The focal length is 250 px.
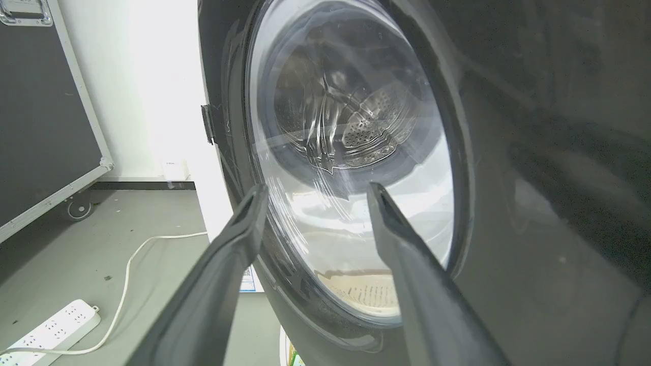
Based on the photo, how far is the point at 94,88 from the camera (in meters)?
0.908

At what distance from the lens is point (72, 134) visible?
0.838m

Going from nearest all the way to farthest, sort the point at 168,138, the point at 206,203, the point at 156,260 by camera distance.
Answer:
the point at 206,203 → the point at 156,260 → the point at 168,138

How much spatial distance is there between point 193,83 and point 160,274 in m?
0.609

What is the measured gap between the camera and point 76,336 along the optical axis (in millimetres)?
542

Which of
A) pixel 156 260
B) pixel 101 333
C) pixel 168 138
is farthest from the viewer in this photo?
pixel 168 138

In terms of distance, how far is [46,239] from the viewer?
0.851 metres

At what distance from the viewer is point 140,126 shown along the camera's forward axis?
98.6cm

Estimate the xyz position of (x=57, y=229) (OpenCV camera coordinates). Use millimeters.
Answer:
(-1008, 192, 898)

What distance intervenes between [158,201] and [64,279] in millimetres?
419

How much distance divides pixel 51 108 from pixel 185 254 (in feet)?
2.128

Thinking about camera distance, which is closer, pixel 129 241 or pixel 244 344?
pixel 244 344

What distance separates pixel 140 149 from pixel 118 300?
63.5 centimetres

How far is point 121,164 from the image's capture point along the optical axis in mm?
1066

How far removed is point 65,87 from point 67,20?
0.779ft

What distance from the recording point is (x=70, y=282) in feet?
2.266

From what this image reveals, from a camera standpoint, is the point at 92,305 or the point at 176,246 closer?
the point at 92,305

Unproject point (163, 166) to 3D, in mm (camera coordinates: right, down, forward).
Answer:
(-682, -51, 1053)

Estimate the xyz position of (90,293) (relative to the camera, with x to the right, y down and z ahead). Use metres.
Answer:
(-0.645, 0.319, 0.661)

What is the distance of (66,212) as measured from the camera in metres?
0.904

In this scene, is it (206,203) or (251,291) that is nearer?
(206,203)

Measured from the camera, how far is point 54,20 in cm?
73.3

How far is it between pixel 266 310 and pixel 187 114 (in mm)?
494
